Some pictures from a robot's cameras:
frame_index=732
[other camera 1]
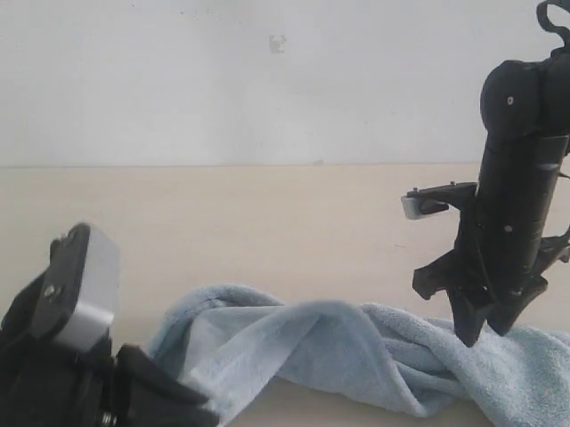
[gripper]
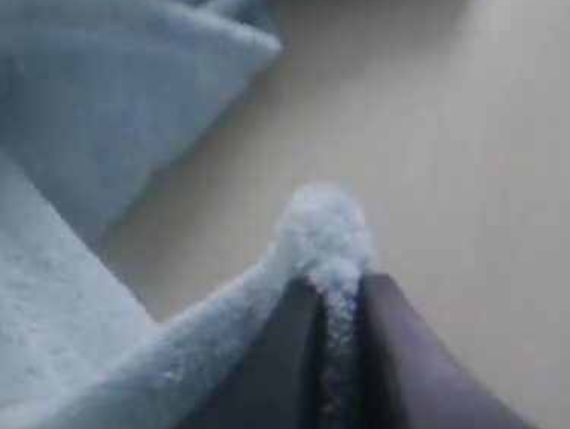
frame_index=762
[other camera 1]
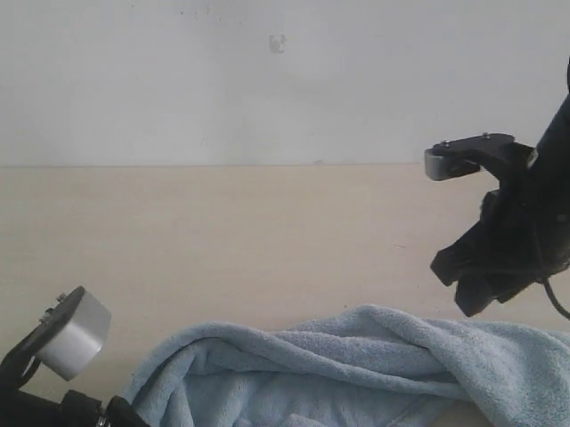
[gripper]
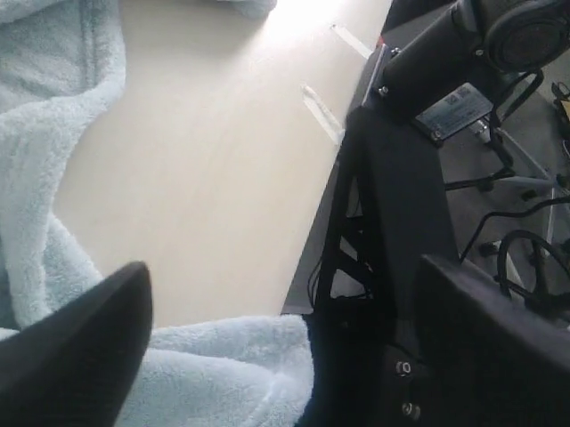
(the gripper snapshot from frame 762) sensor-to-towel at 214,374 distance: 229 mm
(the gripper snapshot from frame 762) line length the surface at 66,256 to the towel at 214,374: 101 mm
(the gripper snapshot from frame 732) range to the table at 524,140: 359 mm
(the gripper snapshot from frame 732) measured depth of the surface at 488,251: 328 mm
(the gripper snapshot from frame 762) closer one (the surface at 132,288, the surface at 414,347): The surface at 132,288
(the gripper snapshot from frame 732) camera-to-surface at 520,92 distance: 375 mm
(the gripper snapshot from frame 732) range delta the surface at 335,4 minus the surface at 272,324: 304 mm
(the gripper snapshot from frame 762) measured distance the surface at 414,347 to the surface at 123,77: 305 mm
